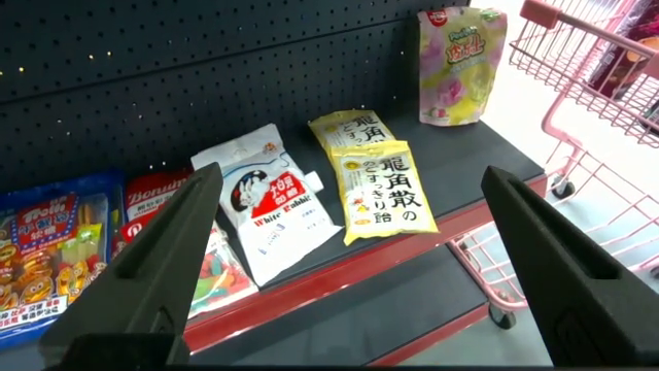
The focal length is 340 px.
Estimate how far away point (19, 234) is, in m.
0.448
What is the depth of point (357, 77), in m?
0.637
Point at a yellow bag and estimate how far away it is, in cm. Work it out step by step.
Position in the image: (381, 191)
Endpoints: (340, 196), (420, 185)
Apparent size = √((420 - 340)² + (196 - 185)²) = 81 px
Actual size ≈ 12.6 cm
Distance from the camera = focal length × actual size / apparent size = 340 × 12.6 / 81 = 52.9 cm
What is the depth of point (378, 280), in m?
0.863
